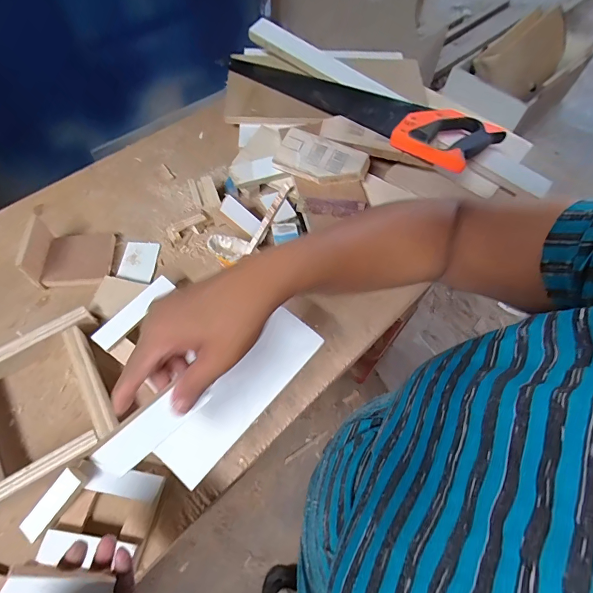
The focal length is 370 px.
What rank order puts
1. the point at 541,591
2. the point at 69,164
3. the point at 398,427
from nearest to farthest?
the point at 541,591 < the point at 398,427 < the point at 69,164

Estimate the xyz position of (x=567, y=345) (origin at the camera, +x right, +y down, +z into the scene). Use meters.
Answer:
(0.167, 0.030, 0.231)

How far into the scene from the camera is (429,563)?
0.202 m

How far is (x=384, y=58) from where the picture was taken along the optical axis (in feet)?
2.420

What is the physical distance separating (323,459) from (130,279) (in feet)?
1.140

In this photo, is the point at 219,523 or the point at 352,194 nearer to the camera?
the point at 352,194

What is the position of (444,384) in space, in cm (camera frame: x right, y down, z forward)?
(11.2, 6.6, 28.1)

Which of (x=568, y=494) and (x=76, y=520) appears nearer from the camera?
(x=568, y=494)

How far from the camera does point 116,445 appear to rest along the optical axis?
261 millimetres

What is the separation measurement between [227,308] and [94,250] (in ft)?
1.236

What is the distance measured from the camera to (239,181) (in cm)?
58.7

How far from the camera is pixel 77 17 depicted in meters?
0.778

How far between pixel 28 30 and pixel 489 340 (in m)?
0.981

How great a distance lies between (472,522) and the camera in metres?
0.202

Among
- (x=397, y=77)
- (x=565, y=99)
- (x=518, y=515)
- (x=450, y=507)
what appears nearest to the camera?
(x=518, y=515)

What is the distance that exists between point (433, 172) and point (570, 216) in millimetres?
398

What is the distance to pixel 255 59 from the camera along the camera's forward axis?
718mm

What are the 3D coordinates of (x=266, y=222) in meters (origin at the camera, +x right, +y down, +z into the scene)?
(-0.033, -0.081, 0.410)

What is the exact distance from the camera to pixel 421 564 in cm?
20.4

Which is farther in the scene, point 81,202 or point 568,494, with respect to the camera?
point 81,202

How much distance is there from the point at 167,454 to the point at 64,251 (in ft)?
1.117

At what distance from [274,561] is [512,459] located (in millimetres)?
1057

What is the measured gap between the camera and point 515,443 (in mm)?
210
